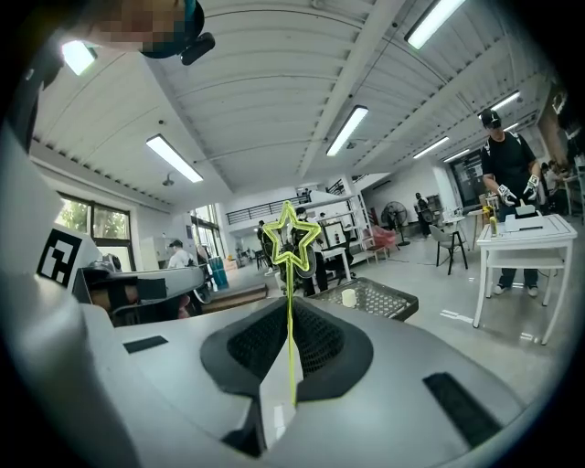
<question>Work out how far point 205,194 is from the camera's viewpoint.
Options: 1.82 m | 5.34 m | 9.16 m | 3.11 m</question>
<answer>3.11 m</answer>
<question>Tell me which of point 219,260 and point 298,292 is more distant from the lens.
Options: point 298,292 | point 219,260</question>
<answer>point 219,260</answer>
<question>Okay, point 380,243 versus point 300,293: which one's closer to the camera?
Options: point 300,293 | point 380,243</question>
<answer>point 300,293</answer>
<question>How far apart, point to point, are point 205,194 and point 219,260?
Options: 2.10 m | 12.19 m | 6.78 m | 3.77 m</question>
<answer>2.10 m</answer>
